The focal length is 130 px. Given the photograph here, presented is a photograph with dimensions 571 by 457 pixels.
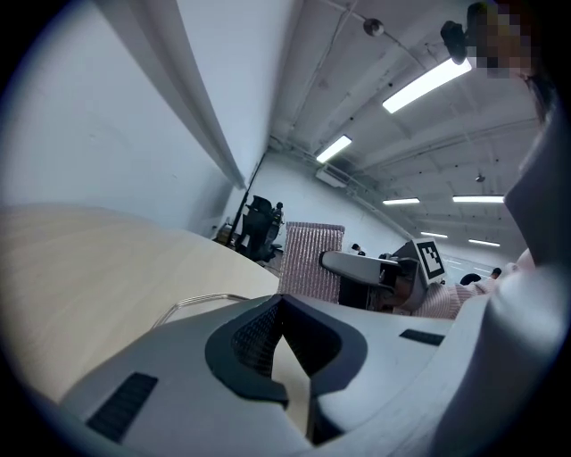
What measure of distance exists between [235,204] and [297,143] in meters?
2.520

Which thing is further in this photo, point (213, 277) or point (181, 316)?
point (213, 277)

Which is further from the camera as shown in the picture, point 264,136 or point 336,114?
point 264,136

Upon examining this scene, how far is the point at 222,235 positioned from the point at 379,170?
457.3cm

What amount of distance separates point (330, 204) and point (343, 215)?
0.667 meters

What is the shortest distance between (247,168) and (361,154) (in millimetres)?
2911

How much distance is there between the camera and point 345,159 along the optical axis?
3431 millimetres

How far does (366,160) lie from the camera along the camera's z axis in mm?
3138

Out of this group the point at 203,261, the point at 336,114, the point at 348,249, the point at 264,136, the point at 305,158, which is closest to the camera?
the point at 203,261

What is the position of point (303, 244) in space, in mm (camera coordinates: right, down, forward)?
(31, 28, 194)

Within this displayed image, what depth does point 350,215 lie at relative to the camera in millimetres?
4688

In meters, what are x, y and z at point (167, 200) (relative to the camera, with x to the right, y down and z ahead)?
(-0.906, -0.196, 0.863)

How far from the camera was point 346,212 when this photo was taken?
183.51 inches

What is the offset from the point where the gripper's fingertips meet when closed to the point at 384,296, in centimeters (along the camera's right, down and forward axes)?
(12.1, 3.7, 2.5)

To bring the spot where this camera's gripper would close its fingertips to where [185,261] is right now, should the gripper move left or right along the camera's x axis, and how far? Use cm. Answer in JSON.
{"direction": "left", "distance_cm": 30.7}

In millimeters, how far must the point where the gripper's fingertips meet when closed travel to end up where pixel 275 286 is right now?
399

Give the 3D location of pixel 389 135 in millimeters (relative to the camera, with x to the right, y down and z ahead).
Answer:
(2197, -1852, 2024)

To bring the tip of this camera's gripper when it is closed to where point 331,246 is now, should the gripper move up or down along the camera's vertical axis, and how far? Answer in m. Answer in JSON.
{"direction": "up", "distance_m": 0.023}

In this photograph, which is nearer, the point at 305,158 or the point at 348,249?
the point at 305,158

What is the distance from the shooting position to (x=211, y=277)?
13.93 inches

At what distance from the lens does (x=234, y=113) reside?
95.8 cm

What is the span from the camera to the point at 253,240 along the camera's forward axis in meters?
1.704

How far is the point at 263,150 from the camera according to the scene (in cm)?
347.6

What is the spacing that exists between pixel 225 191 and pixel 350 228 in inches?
171.40

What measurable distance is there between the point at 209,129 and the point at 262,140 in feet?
6.861

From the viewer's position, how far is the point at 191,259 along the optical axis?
1.275 ft

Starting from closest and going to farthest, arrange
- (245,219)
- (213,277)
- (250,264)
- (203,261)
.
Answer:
(213,277)
(203,261)
(250,264)
(245,219)
